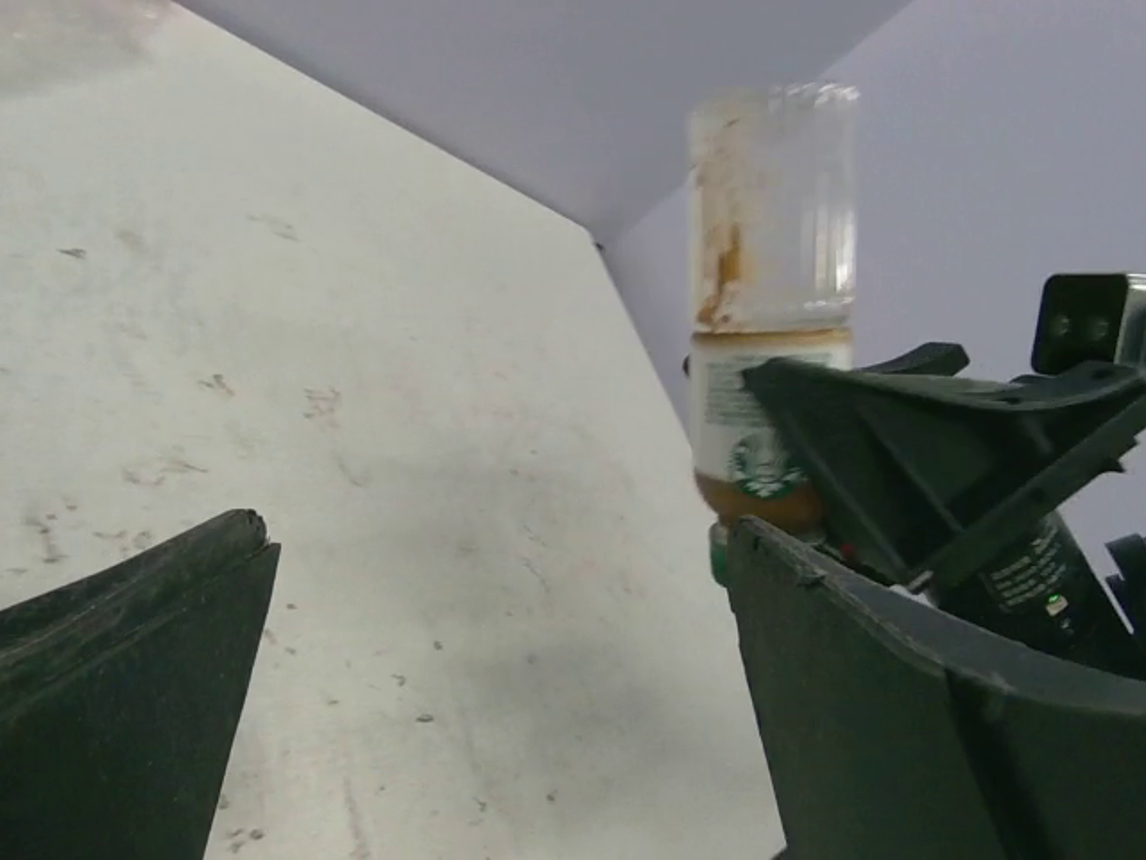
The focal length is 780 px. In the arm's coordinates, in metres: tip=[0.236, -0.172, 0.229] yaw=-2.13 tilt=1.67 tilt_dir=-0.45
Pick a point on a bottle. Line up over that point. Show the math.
Bottle: at (769, 135)
Going straight down, the gripper lands at: (28, 831)
Gap right in the image ~ 0.040 m
Gap up in the image ~ 0.142 m
Image right, in the arm's axes = (cos(yaw), sin(yaw)) = (cos(-2.13), sin(-2.13)) = (-0.531, -0.848)
Image up, in the arm's axes = (-sin(yaw), cos(yaw)) = (0.848, -0.531)
Move = gap right * image right + gap up * image up = 0.040 * (-0.531, -0.848) + 0.142 * (0.848, -0.531) = (0.099, -0.109) m
New position = tip + move = (0.236, -0.172) + (0.099, -0.109) = (0.335, -0.281) m
Length of the move = sqrt(0.099**2 + (-0.109)**2) = 0.147 m
Lined up already (within 0.02 m)? 0.147 >= 0.02, so no
